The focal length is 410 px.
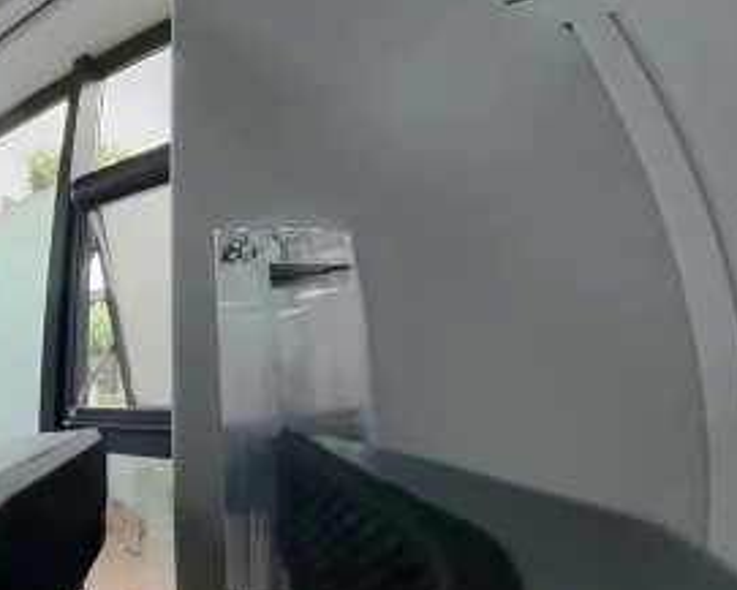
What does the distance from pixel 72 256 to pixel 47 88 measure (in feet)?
3.24

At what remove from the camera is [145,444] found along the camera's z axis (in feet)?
3.17

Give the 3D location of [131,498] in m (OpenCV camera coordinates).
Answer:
(-0.641, 0.642, 1.042)

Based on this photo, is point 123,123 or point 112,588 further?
point 123,123

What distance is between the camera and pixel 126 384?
1.13 meters

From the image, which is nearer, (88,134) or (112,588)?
(112,588)

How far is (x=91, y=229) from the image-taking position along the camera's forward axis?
1177mm

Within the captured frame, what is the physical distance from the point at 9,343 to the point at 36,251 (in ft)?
1.25

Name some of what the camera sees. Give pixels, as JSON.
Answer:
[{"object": "metal handle plate", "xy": [292, 354]}]

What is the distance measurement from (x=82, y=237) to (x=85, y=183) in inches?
7.71

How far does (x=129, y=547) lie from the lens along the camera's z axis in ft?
3.33

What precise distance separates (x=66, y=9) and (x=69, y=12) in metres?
0.02

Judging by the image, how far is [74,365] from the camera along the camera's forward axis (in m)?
1.05

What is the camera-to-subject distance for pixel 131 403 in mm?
1126

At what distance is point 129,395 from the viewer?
1124 millimetres

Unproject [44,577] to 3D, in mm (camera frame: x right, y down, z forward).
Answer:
(-54, 58, 55)

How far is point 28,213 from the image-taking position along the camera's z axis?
121.7cm
